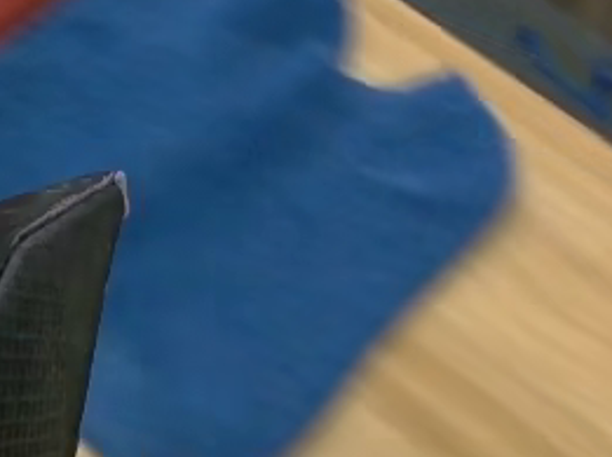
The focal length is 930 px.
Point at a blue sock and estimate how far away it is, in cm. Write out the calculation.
Location: (306, 195)
Opposite edges: (39, 20), (364, 353)
Size in the image = √((364 - 39)² + (353 - 20)²) = 465 px
Real size ≈ 14.7 cm
Depth = focal length × real size / size in the image = 930 × 14.7 / 465 = 29.4 cm
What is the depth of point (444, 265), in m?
0.288
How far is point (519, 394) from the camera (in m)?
0.271
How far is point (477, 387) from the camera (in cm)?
26.9
